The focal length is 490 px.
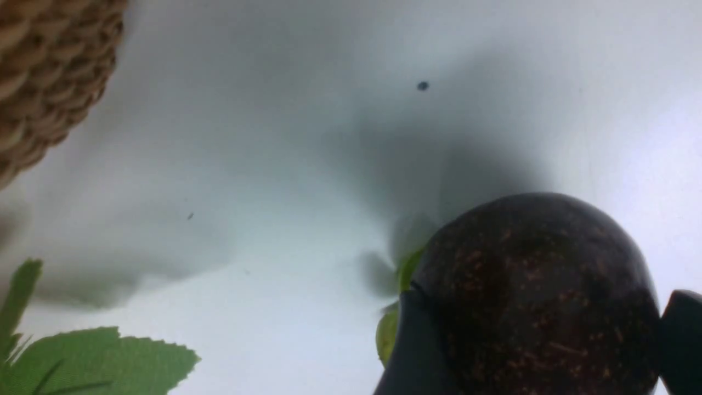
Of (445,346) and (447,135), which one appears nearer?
(445,346)

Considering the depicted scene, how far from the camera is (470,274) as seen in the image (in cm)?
10.6

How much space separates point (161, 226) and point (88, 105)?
0.120 ft

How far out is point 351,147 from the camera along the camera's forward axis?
134mm

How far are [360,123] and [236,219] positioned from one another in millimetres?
44

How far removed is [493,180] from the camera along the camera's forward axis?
0.467 ft

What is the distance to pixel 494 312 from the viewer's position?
0.330ft

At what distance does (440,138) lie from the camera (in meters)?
0.136

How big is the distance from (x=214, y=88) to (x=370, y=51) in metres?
0.040

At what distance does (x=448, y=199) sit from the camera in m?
0.143

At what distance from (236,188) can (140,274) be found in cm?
3.9

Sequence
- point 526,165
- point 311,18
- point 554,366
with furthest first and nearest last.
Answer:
point 526,165 > point 311,18 > point 554,366

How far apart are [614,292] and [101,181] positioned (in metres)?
0.125

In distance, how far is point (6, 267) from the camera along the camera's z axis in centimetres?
13.7

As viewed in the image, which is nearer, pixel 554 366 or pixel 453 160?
pixel 554 366

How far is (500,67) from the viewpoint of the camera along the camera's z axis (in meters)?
0.130

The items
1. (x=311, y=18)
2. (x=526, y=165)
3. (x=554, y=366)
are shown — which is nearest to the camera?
(x=554, y=366)

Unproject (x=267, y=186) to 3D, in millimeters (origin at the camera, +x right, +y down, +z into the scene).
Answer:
(-23, -5, 136)

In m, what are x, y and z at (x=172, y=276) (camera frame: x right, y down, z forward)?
(-0.052, 0.021, 0.143)

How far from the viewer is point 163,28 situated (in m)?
0.118

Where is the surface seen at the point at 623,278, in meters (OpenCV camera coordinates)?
(0.057, 0.016, 0.105)

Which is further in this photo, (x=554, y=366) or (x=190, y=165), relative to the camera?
(x=190, y=165)

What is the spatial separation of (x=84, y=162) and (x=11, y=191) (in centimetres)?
2.1
